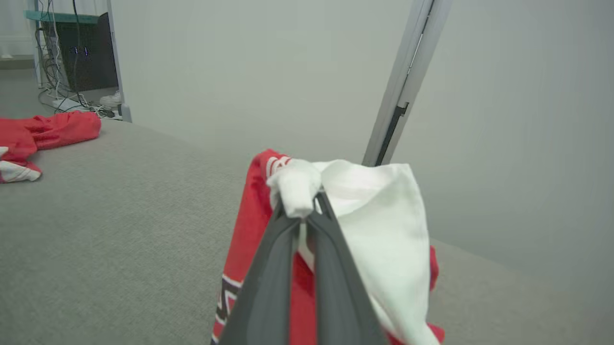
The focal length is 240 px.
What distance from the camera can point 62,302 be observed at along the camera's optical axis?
0.591ft

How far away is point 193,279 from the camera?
219 mm

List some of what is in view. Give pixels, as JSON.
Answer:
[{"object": "garment", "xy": [383, 225]}]

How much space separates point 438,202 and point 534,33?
393 millimetres

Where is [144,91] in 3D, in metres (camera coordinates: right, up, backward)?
(-0.622, 0.301, -0.886)

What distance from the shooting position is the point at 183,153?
1.462ft

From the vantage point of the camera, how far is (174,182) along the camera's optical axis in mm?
349

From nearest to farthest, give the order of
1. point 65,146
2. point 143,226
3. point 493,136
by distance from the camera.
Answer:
point 143,226, point 65,146, point 493,136

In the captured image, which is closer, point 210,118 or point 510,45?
point 510,45

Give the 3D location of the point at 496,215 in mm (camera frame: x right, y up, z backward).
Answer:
(457, -111, -550)

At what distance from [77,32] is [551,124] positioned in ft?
7.442

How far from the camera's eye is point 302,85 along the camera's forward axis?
2.041ft

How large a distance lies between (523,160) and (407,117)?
0.257 meters

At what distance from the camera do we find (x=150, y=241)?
0.808ft

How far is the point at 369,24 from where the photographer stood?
51.0 centimetres

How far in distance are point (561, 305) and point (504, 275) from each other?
0.072 m

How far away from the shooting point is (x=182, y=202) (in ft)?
1.018

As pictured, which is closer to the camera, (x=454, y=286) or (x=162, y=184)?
(x=454, y=286)
